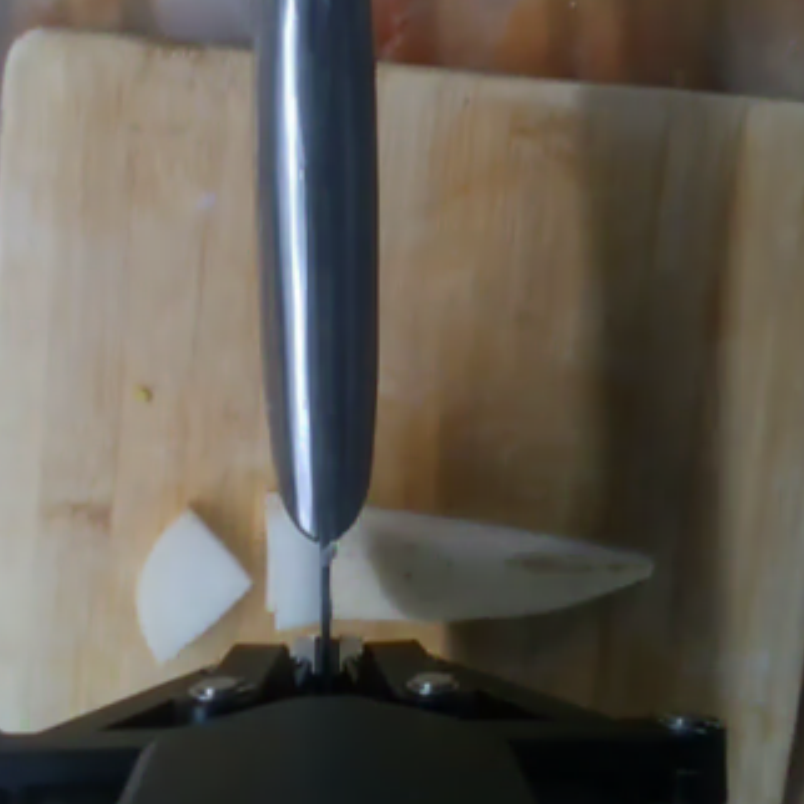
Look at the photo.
the white radish at pixel (x=193, y=588) width: 3.2 centimeters
the wooden cutting board at pixel (x=625, y=258) depth estimate: 30.4 centimeters
